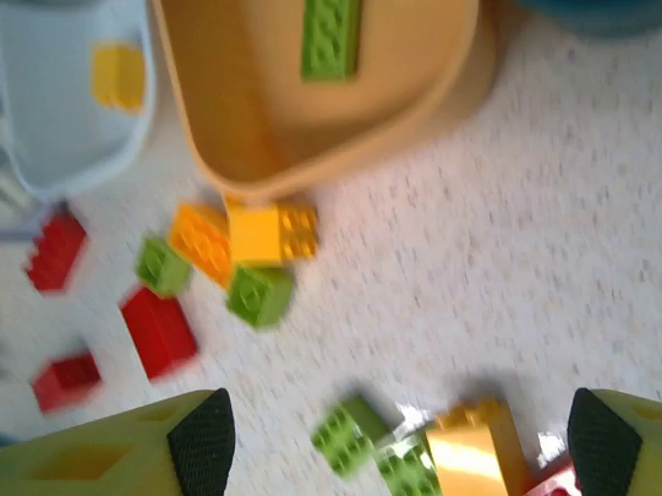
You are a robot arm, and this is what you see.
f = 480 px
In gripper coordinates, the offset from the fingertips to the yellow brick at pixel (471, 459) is 3.3 cm right, 11.0 cm down and 7.7 cm forward.
